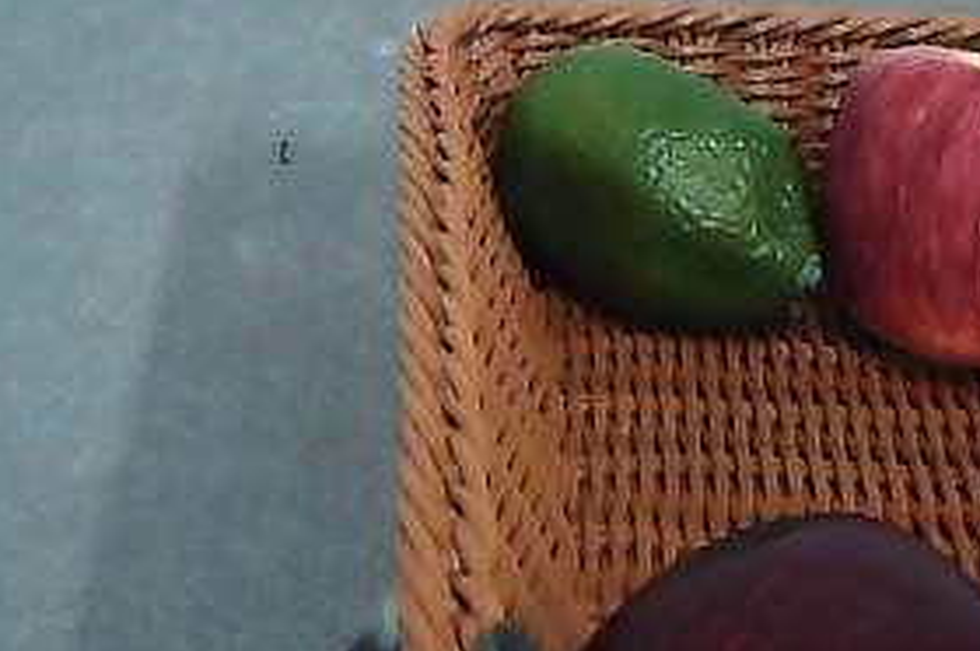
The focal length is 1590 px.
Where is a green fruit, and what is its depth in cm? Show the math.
Location: (656, 194)
Opposite edges: (506, 119), (816, 274)
Size in pixels = √((816 − 506)² + (274 − 119)²) = 347 px
True size ≈ 8.1 cm
Depth = focal length × true size ÷ size in pixels = 1590 × 8.1 ÷ 347 = 37.1 cm
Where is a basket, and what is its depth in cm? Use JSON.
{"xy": [575, 446], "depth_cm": 33.8}
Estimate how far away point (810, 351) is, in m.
0.373
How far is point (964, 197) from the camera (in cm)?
33.3
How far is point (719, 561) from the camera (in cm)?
22.2
